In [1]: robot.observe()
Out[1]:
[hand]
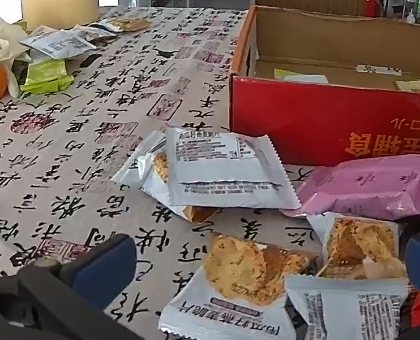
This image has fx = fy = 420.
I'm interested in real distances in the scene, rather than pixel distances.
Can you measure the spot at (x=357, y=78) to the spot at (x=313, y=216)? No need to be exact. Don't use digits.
twenty-eight centimetres
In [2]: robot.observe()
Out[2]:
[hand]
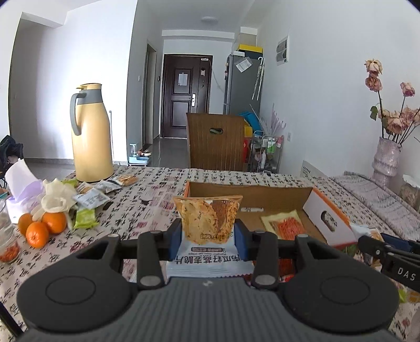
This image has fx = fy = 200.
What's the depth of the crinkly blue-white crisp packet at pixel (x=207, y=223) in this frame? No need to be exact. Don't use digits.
fourteen centimetres
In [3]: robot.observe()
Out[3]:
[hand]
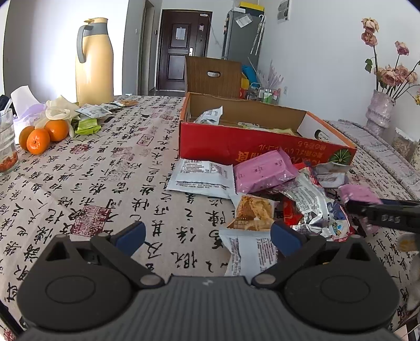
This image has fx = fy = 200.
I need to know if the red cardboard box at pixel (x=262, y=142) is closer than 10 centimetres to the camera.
no
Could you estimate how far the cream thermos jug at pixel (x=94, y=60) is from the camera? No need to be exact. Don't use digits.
forty-five centimetres
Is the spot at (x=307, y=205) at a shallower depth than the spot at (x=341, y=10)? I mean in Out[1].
yes
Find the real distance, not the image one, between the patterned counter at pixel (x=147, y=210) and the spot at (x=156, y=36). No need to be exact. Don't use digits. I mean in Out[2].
four hundred sixteen centimetres
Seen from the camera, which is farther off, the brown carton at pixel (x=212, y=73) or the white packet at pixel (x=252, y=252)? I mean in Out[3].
the brown carton
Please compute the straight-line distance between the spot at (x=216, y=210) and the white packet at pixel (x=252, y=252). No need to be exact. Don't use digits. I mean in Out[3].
eight centimetres
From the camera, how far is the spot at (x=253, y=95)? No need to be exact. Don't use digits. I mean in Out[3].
two hundred fourteen centimetres
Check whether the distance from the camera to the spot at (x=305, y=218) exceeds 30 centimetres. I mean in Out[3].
no
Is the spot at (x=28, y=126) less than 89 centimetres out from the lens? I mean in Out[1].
yes
